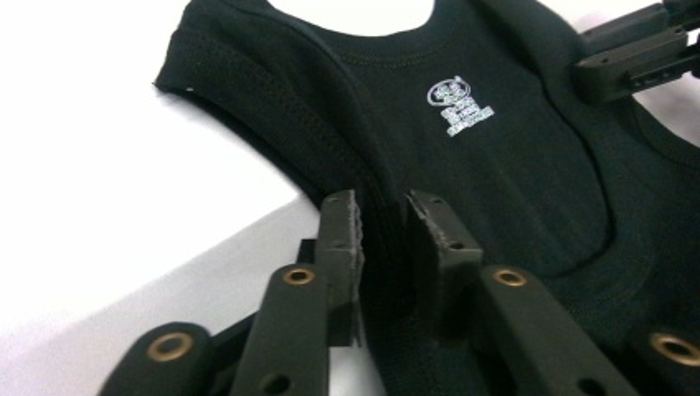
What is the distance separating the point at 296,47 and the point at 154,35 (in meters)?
0.050

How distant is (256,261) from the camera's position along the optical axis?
3.96 inches

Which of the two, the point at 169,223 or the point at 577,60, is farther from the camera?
the point at 577,60

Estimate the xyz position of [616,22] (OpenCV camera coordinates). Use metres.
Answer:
(0.129, -0.084, 0.171)

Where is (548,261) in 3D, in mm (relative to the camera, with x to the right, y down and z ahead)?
(69, 22, 122)

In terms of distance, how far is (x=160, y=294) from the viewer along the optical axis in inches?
3.54

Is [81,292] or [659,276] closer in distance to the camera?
[81,292]

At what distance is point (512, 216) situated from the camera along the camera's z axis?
12.5 centimetres

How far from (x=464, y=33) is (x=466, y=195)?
0.300 ft

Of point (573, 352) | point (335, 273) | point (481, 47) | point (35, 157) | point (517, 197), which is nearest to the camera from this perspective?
point (573, 352)

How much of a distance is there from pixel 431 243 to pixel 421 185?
0.137 ft

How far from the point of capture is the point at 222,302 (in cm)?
9.4

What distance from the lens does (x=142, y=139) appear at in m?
0.103

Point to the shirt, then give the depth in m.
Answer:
[510, 182], 0.134 m

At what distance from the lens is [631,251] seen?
0.139 metres

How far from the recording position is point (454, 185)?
122mm

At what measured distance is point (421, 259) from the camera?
8.1cm

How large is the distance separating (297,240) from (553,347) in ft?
0.211
